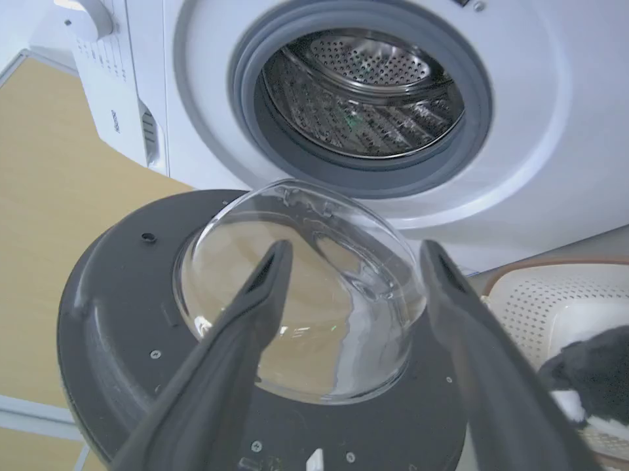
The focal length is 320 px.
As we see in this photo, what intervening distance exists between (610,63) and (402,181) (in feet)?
0.985

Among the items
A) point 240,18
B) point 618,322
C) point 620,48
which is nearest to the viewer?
point 620,48

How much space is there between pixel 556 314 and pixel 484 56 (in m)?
0.483

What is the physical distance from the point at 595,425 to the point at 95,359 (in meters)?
0.539

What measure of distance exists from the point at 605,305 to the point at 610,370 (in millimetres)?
161

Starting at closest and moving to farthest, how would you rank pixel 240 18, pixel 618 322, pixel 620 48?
pixel 620 48 < pixel 240 18 < pixel 618 322

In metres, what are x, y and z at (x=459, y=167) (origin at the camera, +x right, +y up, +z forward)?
(0.205, 0.098, 0.434)

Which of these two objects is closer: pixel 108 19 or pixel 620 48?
pixel 620 48

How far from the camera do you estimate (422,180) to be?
0.486 m

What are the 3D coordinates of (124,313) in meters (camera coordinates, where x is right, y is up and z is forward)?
(-0.152, -0.063, 0.276)

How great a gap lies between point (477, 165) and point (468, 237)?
18.7 cm

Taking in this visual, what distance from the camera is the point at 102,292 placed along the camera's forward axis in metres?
0.281

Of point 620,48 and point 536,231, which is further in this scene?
point 536,231

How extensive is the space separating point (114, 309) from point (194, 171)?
356 millimetres

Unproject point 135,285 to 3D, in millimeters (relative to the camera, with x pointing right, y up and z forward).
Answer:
(-153, -43, 294)

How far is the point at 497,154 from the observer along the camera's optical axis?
1.290ft

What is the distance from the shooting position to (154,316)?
0.281m

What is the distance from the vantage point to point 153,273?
30.6 centimetres

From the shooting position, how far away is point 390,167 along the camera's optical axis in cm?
52.3

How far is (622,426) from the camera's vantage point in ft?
1.062

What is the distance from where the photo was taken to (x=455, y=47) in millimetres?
295

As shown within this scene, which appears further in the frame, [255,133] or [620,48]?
[255,133]

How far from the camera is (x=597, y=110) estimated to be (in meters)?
0.300
